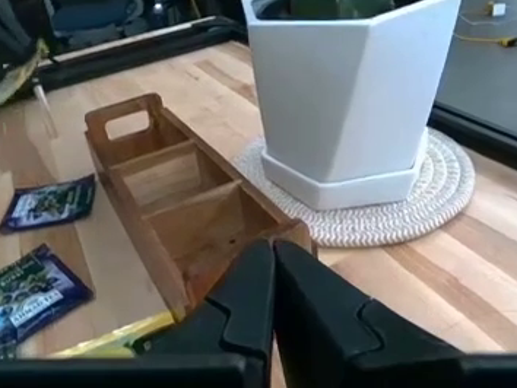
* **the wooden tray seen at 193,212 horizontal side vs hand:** left
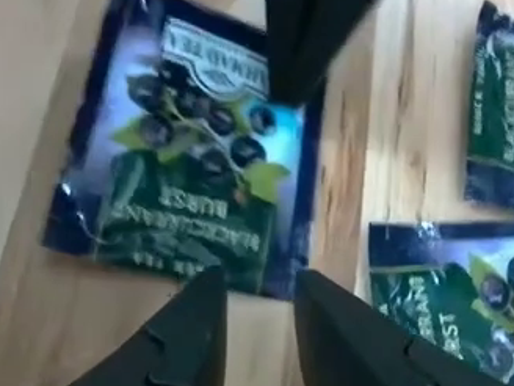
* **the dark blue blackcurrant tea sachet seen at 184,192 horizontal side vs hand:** left
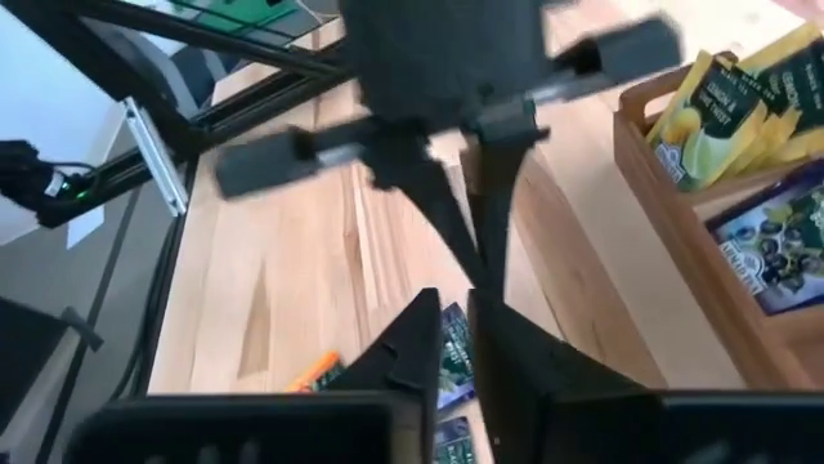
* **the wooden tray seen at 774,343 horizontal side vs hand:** right
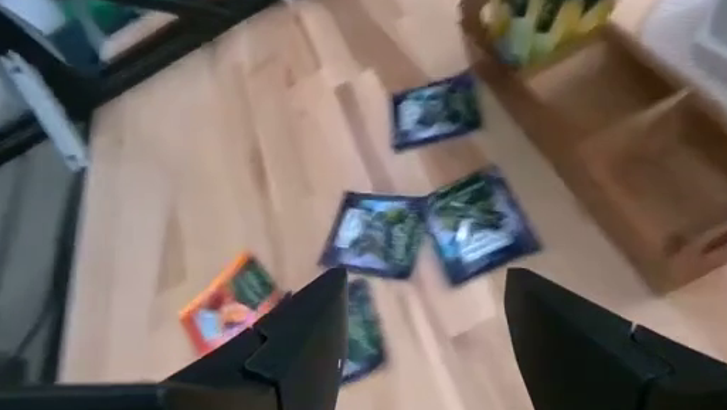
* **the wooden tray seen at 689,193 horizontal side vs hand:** right
